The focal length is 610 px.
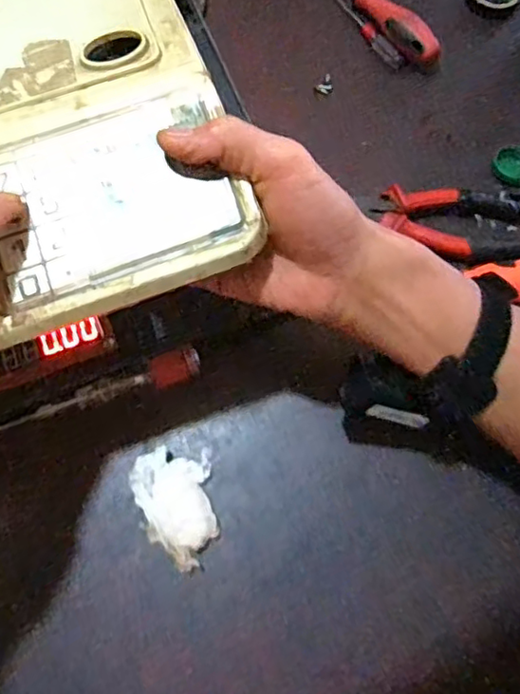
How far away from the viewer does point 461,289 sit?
1.048ft

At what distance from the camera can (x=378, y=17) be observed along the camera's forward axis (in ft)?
1.637

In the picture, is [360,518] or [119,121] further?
[360,518]

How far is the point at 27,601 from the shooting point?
42.1 centimetres

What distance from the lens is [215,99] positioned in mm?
276

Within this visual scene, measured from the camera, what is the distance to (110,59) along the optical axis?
29.8cm

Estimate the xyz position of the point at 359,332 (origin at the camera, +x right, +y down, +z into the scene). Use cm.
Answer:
(5.2, -1.1, 32.1)

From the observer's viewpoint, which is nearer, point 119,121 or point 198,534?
point 119,121

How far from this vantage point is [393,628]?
41.6 centimetres

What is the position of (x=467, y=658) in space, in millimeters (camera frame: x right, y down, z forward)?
(123, 175, 413)

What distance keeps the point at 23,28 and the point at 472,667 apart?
466 mm

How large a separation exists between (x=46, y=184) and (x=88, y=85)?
0.060 m

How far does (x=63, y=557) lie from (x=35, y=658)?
0.052 metres

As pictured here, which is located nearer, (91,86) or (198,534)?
(91,86)

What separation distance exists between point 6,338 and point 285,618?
9.77 inches

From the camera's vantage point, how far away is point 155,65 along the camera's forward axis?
292 millimetres

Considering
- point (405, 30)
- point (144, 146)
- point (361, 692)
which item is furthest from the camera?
point (405, 30)

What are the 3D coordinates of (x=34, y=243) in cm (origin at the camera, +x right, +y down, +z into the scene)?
(-10.3, -5.0, 27.4)

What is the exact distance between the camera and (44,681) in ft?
1.354

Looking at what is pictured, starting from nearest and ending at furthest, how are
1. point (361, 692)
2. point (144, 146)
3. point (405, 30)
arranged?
1. point (144, 146)
2. point (361, 692)
3. point (405, 30)

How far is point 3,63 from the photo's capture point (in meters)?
0.314

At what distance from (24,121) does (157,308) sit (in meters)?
0.168

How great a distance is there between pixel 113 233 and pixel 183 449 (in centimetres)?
19.4
